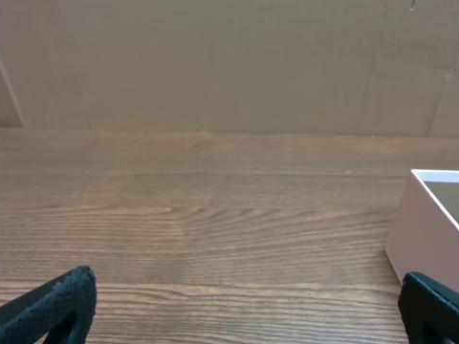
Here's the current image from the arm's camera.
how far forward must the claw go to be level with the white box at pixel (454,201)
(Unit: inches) 7.6 inches
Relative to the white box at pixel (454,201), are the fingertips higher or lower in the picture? lower
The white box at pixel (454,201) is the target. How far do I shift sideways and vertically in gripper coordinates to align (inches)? 8.0 inches right; 3.5 inches down
